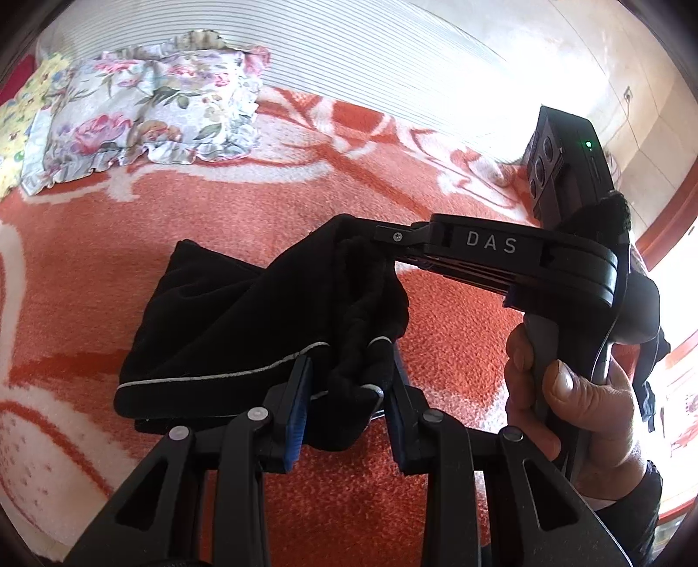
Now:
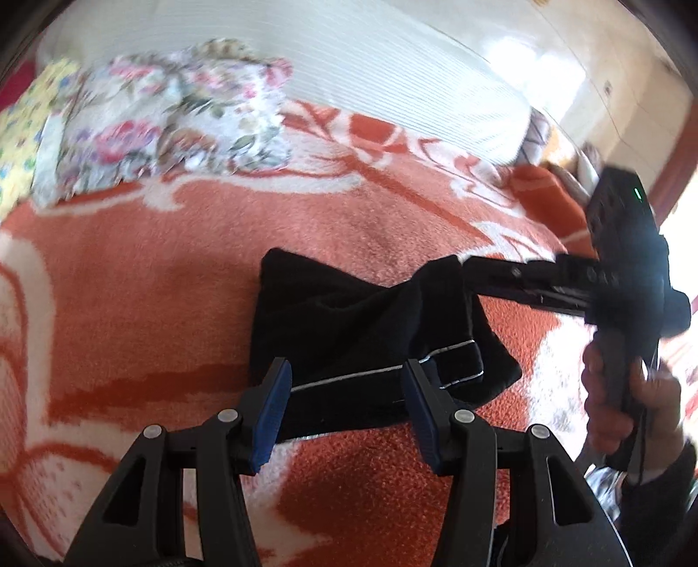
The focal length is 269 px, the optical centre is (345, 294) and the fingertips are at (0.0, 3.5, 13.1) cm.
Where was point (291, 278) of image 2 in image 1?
[178, 268]
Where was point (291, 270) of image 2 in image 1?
[182, 259]
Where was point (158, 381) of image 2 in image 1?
[84, 359]
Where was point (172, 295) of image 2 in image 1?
[111, 283]
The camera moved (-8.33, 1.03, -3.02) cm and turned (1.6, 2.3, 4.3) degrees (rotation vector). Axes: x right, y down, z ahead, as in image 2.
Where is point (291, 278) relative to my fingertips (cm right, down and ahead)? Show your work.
Same point in image 1: (178, 268)
Lens distortion: too large to triangulate
Estimated depth ≈ 20.6 cm
Right of the camera = (x − centre x) × depth / focal length = (291 − 345) × 20.6 / 269 = -4.1 cm
Down from the camera = (y − centre y) × depth / focal length = (278 − 294) × 20.6 / 269 = -1.2 cm
Offset = (right, down, depth) − fingertips = (-4.1, -1.2, 20.6) − (0.0, 3.5, 13.1) = (-4.1, -4.7, 7.5) cm
Between the fingers? no
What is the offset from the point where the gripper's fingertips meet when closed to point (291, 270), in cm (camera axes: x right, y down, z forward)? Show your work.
Same point in image 1: (182, 259)
Lens distortion: too large to triangulate
Estimated depth ≈ 21.2 cm
Right of the camera = (x − centre x) × depth / focal length = (291 − 345) × 21.2 / 269 = -4.3 cm
Down from the camera = (y − centre y) × depth / focal length = (270 − 294) × 21.2 / 269 = -1.9 cm
Offset = (right, down, depth) − fingertips = (-4.3, -1.9, 21.2) − (0.0, 3.5, 13.1) = (-4.3, -5.4, 8.1) cm
Between the fingers? no
